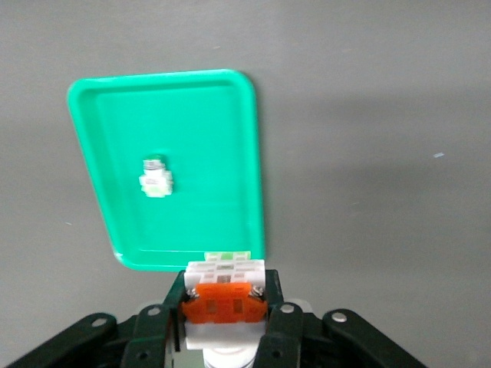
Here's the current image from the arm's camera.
Out of the orange block at (222, 303) and the green tray at (192, 118), which is the smaller object in actual size?
a. the green tray b. the orange block
-> b
Choose farther or closer: relative to the camera, which way must the orange block at (222, 303) move to reach the green tray at (192, 118)?
a. farther b. closer
-> a
The orange block at (222, 303) stays where it is. Does the green tray at (192, 118) need to move up or down in the image to get there?
a. down b. up
-> a
